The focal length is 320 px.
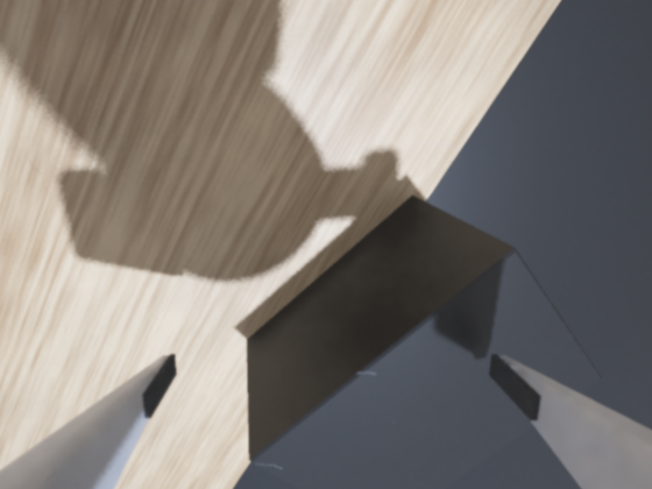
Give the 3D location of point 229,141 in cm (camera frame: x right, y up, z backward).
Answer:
(-4.0, 4.2, -12.6)

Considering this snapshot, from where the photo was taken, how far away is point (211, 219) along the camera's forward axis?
0.450ft

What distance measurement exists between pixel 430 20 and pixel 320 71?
4.7 cm

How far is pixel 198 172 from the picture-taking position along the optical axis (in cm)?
12.8

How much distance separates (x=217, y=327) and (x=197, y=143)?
0.294ft

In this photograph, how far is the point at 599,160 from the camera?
0.583 feet

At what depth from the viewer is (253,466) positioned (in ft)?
0.680

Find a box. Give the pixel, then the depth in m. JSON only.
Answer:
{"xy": [402, 366], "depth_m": 0.109}

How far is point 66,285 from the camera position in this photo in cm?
13.2

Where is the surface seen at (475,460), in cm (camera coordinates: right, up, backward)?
(5.6, -8.3, -13.9)

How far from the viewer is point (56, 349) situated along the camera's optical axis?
14.2cm

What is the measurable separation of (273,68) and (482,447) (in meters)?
0.166

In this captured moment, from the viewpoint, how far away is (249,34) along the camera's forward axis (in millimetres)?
114

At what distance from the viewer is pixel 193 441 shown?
0.607 ft
